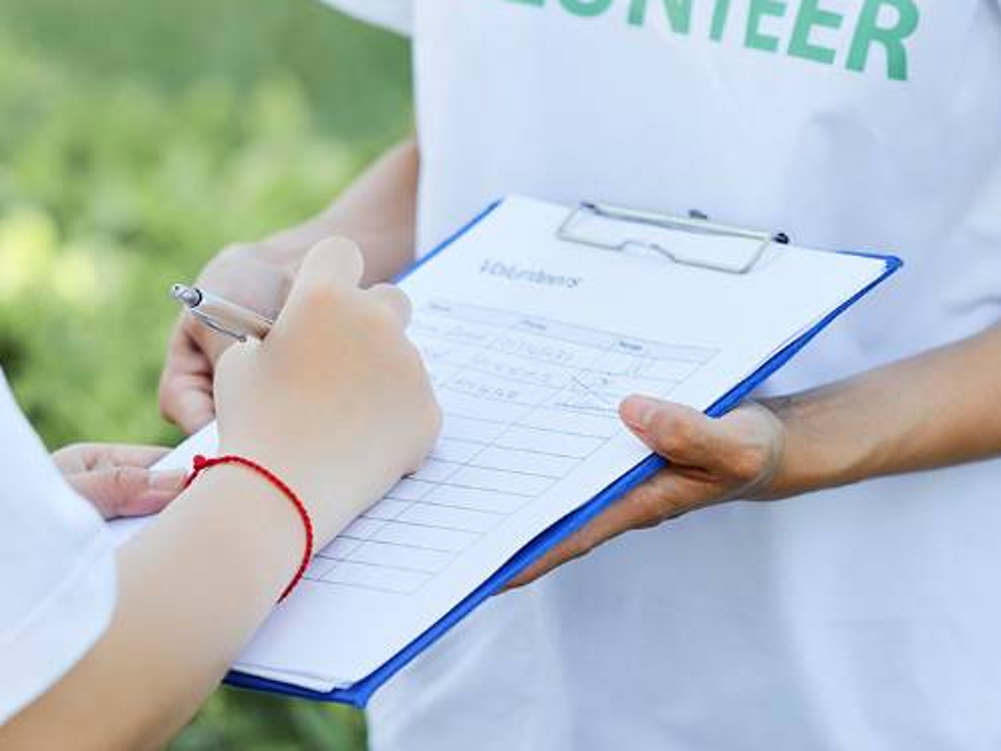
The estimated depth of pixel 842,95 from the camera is 141 centimetres.
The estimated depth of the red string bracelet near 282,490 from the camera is 121 centimetres.
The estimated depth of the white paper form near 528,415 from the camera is 133 centimetres.
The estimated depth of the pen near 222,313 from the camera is 126 centimetres.
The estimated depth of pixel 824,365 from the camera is 147 centimetres.
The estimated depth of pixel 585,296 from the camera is 140 centimetres.
